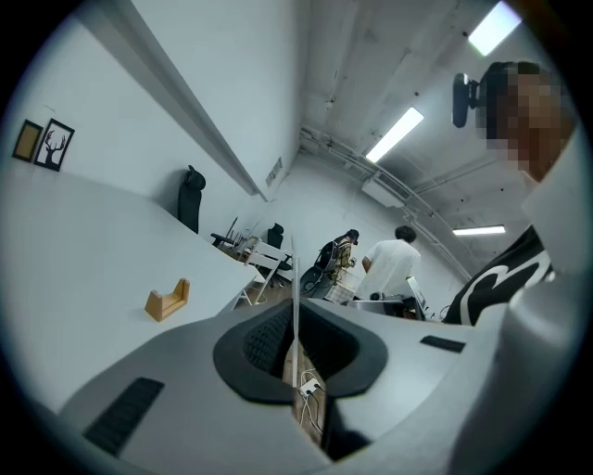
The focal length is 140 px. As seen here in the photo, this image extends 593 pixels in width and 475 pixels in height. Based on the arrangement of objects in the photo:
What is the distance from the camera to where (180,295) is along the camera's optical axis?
0.812 ft

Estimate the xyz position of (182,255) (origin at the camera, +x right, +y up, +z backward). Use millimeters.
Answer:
(-436, -78, -457)

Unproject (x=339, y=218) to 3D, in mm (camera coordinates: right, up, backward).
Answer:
(961, 369, -2940)

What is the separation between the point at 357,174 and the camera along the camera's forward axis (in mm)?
2905

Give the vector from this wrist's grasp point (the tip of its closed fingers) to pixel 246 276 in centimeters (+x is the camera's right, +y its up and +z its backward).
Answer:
(-23.2, -14.0, -50.7)

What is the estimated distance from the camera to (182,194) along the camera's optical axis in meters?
0.773

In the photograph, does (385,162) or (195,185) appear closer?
(195,185)

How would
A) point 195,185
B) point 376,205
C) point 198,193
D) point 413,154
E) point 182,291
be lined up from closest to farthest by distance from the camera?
point 182,291 → point 195,185 → point 198,193 → point 413,154 → point 376,205

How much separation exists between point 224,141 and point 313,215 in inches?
87.94

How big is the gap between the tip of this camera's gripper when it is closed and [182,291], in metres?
0.305

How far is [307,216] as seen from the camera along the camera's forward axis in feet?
9.657

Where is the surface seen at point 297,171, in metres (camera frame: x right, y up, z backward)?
(0.059, 1.436, -2.958)

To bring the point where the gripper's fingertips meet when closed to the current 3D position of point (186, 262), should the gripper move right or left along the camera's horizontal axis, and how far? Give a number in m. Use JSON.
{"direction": "left", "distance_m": 0.409}

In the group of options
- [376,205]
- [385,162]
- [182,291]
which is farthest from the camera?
[376,205]

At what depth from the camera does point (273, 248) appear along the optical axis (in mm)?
1300

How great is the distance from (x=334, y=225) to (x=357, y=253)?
0.811 m

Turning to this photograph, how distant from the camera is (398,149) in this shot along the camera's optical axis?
5.956 ft

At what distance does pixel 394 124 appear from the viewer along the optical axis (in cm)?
114.4

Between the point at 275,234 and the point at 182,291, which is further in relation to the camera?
the point at 275,234

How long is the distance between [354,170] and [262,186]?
7.038ft

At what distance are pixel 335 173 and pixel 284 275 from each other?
2490 millimetres

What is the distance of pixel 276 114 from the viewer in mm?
1329

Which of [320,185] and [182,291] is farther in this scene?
[320,185]

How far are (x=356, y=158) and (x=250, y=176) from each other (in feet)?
6.644

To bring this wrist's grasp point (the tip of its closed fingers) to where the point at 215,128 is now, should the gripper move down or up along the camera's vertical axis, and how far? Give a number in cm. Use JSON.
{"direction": "up", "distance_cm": 85.0}

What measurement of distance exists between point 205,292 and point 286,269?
7.636ft

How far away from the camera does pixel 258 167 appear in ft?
5.677
